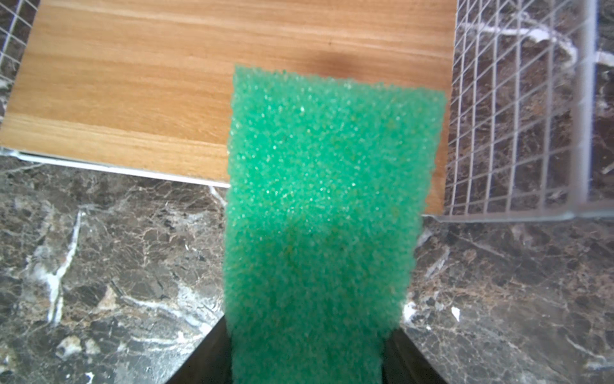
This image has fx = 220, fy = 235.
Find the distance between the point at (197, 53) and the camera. It's about 14.6 cm away.
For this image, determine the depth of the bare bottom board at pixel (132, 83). Estimated at 14.5 cm.
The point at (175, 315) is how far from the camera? Depth: 14.4 cm.
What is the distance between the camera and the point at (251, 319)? Close to 6.9 cm.
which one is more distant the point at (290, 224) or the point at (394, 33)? I'd go with the point at (394, 33).
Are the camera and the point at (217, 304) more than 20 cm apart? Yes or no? No
